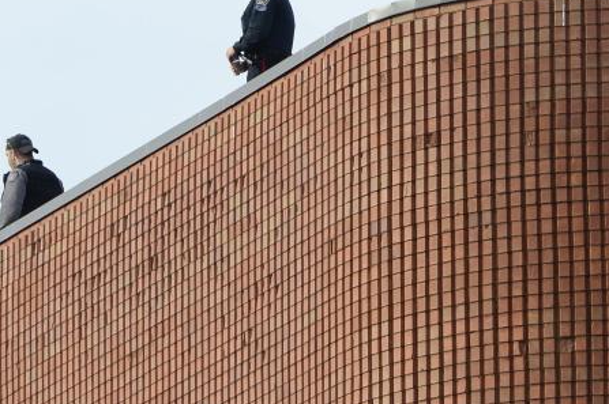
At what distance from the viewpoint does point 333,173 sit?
142 feet

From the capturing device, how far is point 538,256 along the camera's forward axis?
4107cm

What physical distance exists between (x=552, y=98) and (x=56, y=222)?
9.82 meters

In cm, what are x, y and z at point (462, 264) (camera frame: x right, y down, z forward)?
(180, 71, 4141)

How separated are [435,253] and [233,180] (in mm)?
4705

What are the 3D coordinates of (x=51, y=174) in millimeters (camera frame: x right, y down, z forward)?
(-3559, -383, 51223)

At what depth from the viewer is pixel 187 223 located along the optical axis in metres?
46.4

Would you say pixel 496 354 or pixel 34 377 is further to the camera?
pixel 34 377

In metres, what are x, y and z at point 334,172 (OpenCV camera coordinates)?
(0.36, -0.36, 43.25)

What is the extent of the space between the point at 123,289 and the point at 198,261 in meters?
1.74

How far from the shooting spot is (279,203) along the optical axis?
146 ft

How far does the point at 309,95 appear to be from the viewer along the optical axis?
44135 mm

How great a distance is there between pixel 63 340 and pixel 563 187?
374 inches

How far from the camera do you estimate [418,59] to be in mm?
42541

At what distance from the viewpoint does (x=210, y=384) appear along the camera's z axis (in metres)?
45.2

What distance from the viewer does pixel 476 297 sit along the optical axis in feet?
135

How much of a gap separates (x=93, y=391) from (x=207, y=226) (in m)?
2.98

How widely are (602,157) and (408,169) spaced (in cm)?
239

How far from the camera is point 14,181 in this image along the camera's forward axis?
51.0m

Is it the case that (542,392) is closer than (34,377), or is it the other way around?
(542,392)
